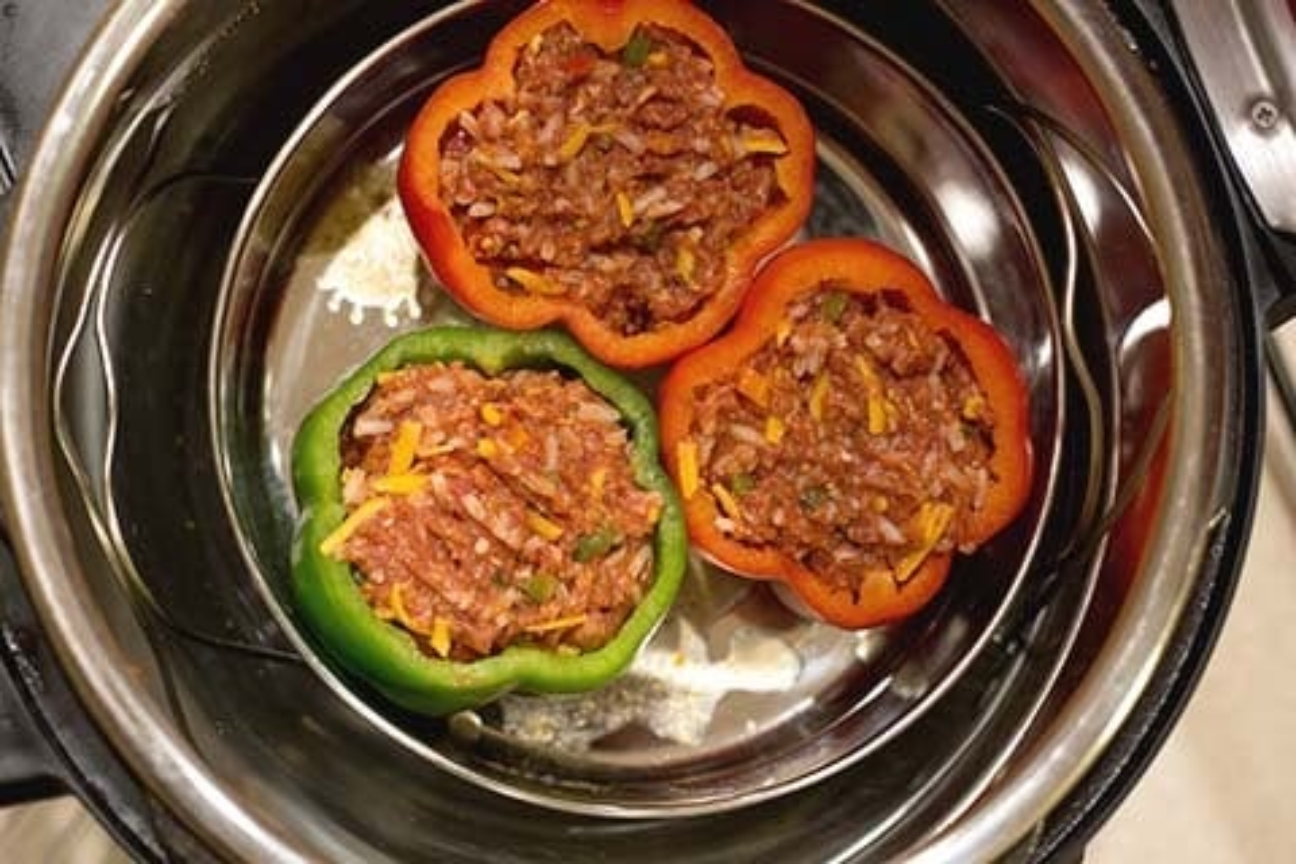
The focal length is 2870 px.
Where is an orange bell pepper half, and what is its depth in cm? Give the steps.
Pixel: (738, 368)
Edges: (776, 257), (913, 611)
Apparent size = √((913 − 776)² + (611 − 257)²) = 380 px
Physical size ≈ 8.2 cm
Depth = focal length × physical size / apparent size = 2870 × 8.2 / 380 = 61.9 cm
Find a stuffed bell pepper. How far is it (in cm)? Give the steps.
Pixel: (484, 519)
Edges: (301, 517), (681, 522)
Apparent size = √((681 − 301)² + (522 − 517)²) = 380 px
Physical size ≈ 8.0 cm
Depth = focal length × physical size / apparent size = 2870 × 8.0 / 380 = 60.4 cm
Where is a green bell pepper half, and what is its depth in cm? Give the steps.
Pixel: (395, 643)
Edges: (349, 670), (606, 368)
Apparent size = √((606 − 349)² + (670 − 368)²) = 397 px
Physical size ≈ 8.3 cm
Depth = focal length × physical size / apparent size = 2870 × 8.3 / 397 = 60.0 cm
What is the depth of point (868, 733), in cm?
65.1
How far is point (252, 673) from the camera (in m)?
0.626
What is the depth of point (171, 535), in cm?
62.8
